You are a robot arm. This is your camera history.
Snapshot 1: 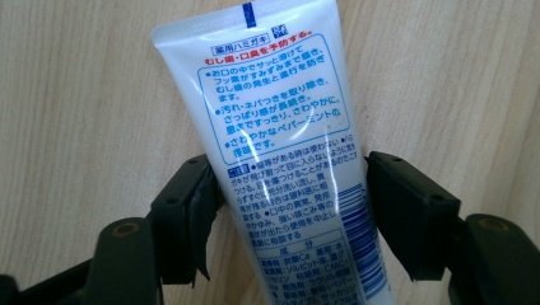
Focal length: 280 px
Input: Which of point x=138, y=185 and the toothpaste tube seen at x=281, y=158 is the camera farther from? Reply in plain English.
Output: Point x=138, y=185, by depth.
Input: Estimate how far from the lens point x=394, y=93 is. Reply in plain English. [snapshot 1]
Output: 10.3 centimetres.
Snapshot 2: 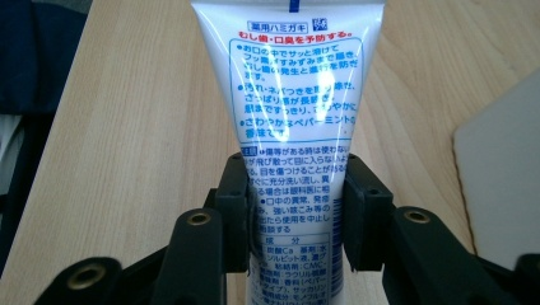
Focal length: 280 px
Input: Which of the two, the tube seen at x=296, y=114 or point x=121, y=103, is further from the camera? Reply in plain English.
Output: I'd go with point x=121, y=103.
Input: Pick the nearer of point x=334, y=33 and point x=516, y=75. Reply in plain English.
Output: Point x=334, y=33 is nearer the lens.
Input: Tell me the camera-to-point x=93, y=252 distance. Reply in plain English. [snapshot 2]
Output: It's about 14.7 centimetres away.
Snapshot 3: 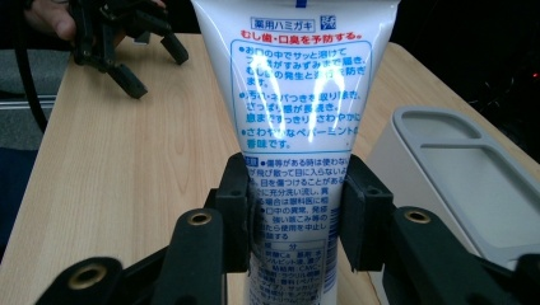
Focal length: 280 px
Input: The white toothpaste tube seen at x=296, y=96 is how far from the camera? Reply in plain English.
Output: The camera is 7.4 centimetres from the white toothpaste tube seen at x=296, y=96.
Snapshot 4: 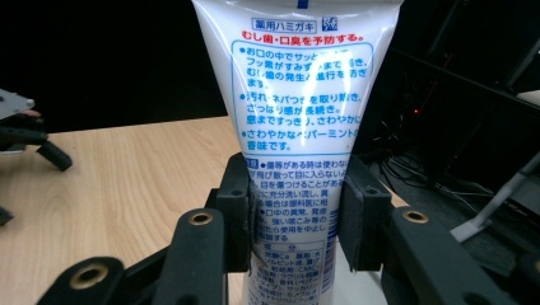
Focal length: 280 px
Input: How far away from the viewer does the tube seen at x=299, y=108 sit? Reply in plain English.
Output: 7.4 centimetres, roughly.
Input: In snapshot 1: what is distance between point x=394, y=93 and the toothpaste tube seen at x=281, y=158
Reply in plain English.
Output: Looks like 5.4 centimetres.
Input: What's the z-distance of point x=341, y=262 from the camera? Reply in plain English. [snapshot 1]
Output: It's 7.9 centimetres away.
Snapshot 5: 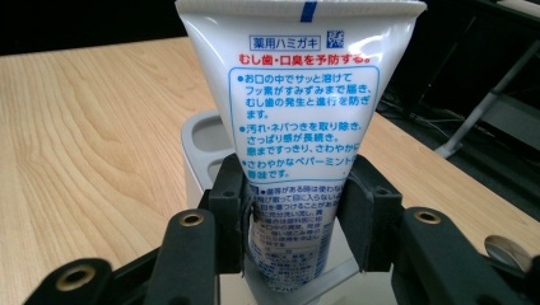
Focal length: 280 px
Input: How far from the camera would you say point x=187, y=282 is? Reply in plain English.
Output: Roughly 5.1 centimetres.
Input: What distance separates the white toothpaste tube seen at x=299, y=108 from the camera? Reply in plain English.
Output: Looks like 7.4 centimetres.
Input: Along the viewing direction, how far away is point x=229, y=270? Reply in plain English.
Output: Its depth is about 7.6 centimetres.
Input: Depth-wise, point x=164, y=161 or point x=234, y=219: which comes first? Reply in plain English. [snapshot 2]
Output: Point x=234, y=219 is closest.
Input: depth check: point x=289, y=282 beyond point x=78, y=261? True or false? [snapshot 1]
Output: false
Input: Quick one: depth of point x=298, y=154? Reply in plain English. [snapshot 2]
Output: It's roughly 7.6 centimetres from the lens.
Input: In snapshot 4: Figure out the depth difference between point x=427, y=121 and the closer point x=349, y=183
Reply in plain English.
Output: My estimate is 168.2 centimetres.
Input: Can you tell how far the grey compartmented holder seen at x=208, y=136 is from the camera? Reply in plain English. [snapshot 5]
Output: The camera is 16.2 centimetres from the grey compartmented holder seen at x=208, y=136.
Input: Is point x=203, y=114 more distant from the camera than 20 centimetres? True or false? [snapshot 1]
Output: false
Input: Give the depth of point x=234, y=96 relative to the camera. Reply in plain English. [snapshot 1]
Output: I'd estimate 8.6 centimetres.
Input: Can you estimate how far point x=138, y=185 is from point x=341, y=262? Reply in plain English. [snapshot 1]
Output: Just about 7.8 centimetres.
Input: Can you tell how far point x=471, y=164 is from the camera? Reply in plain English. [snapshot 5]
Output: It's 145.1 centimetres away.
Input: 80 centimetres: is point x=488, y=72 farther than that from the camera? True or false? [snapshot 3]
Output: true
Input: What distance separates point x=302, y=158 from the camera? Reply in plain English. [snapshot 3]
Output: I'd say 7.7 centimetres.
